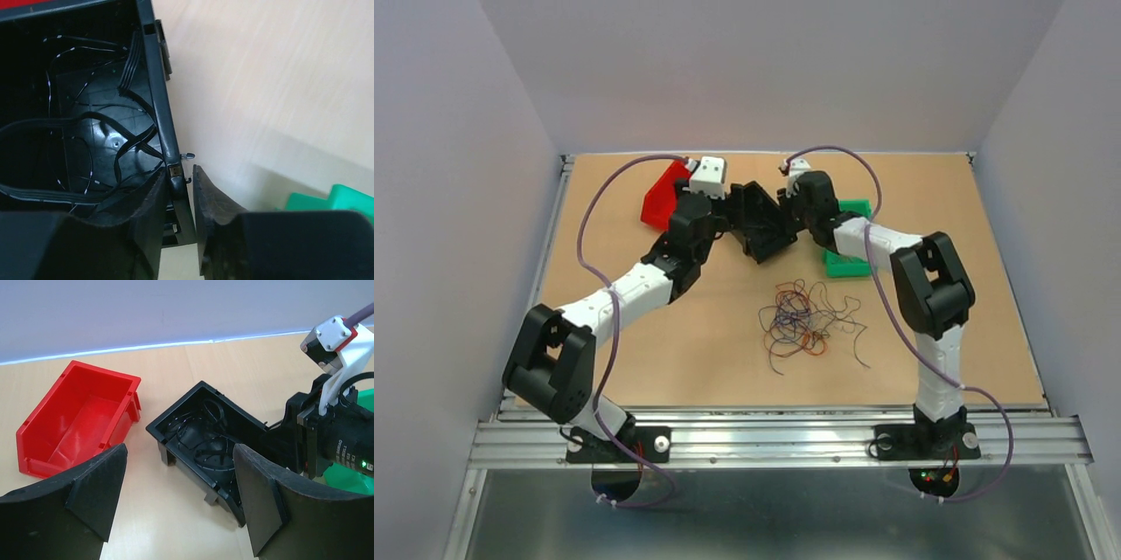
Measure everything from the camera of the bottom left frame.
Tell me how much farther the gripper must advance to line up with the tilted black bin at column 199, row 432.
I'd say 14 cm.
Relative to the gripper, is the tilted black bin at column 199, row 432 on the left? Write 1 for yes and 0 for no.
0
